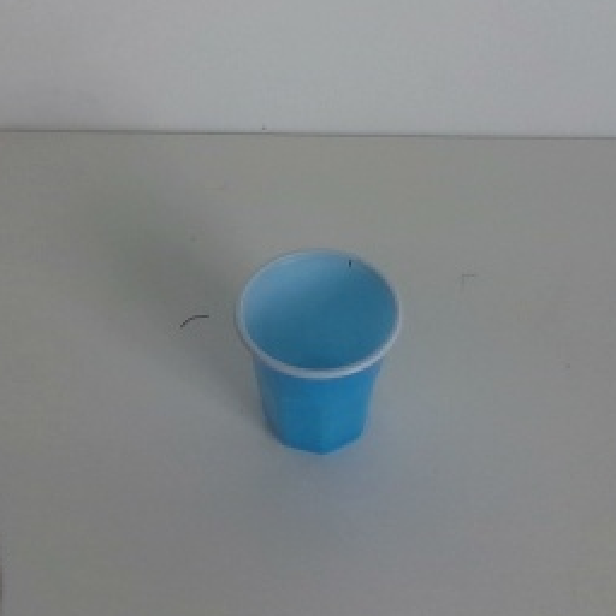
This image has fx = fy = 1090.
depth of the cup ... 20 inches
